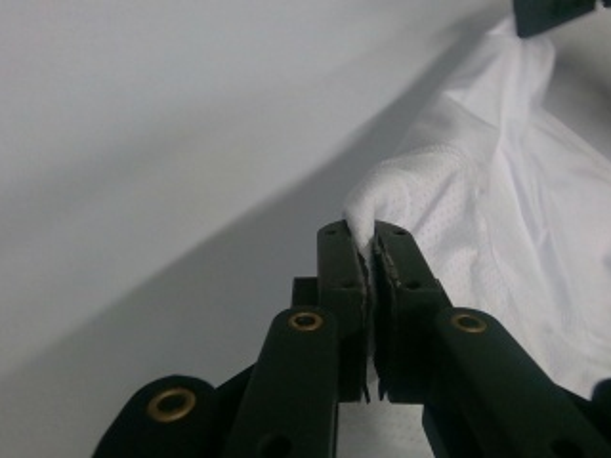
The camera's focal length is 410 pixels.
depth reading for pixel (235,153): 17.4 cm
the fabric at (510,220) distance from viewpoint: 20.4 cm
pixel (41,121) distance from lens: 15.5 cm
estimated depth of pixel (552,256): 21.1 cm
farther object (pixel (155,237) | pixel (547,260)): pixel (547,260)
